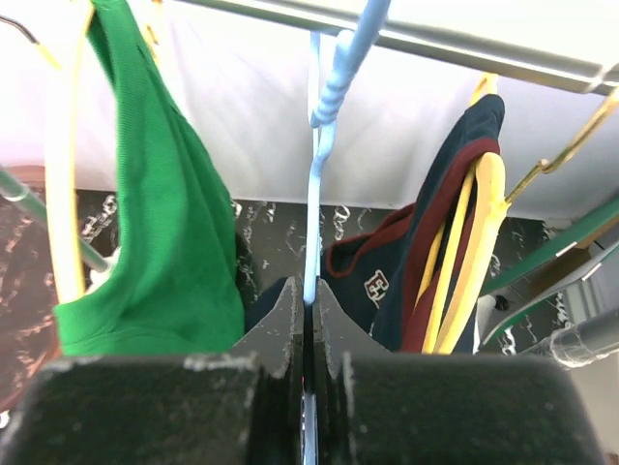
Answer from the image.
Depth check: which is nearer the camera, the spot at <247, 370> or the spot at <427, 342>?
the spot at <247, 370>
Check the photo: how much farther is the spot at <581, 25> than the spot at <354, 361>? Say it as you would aloud.
six centimetres
Please verify whether the lens is less than 40 centimetres from the spot at <170, 334>. True or false?
true
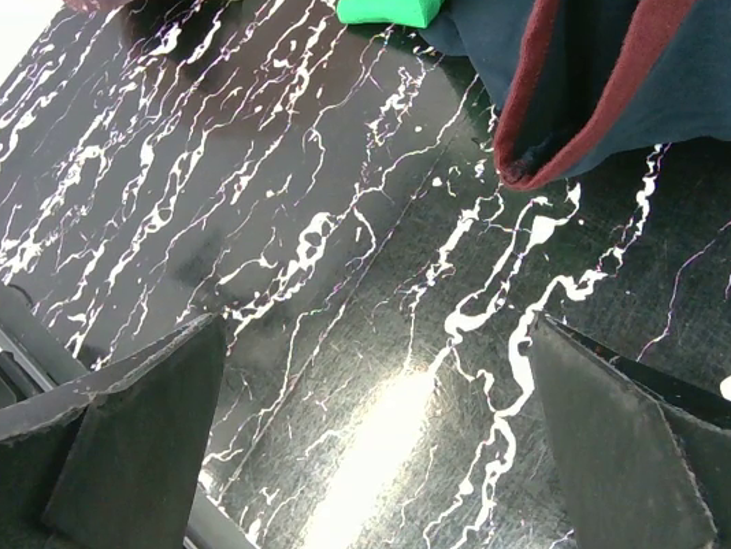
Depth check: which is nearer the camera, the spot at <174, 322> or the spot at <59, 537>?
the spot at <59, 537>
Check the photo: how much farther is the spot at <314, 51> than the spot at <637, 286>? Say it as you would aloud.
seventeen centimetres
Please verify whether the lens is less than 85 centimetres from the spot at <101, 292>. True or false?
true
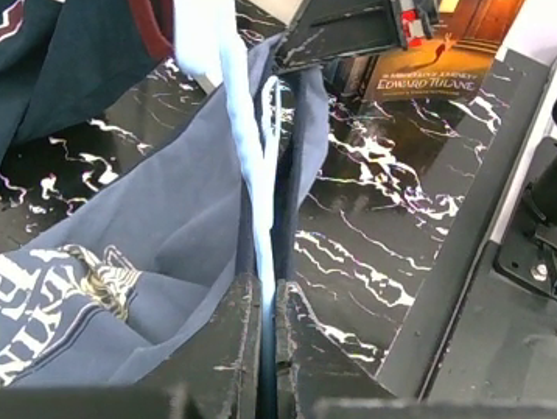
Depth check: which is nearer the camera, the spot at <416, 170> or the spot at <386, 39>?
the spot at <386, 39>
Check the photo: how much farther is the spot at <521, 239> than the spot at <117, 249>? Say it as you would aloud.
eighteen centimetres
Please verify whether the lens is less than 100 centimetres from the spot at <399, 119>. True or false?
true
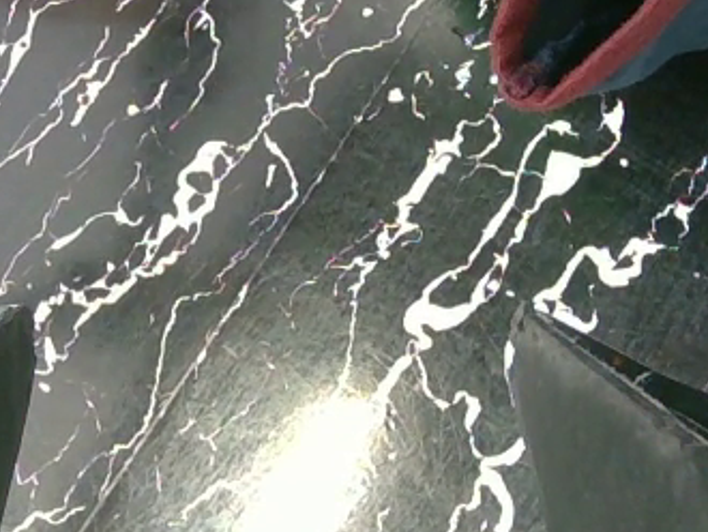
Check the photo: how much farther is the spot at <80, 20> than the spot at <284, 464>? Say it as you would aloud.
twelve centimetres
Please verify whether the lens is less than 14 centimetres from the spot at <460, 490>. True or false?
false
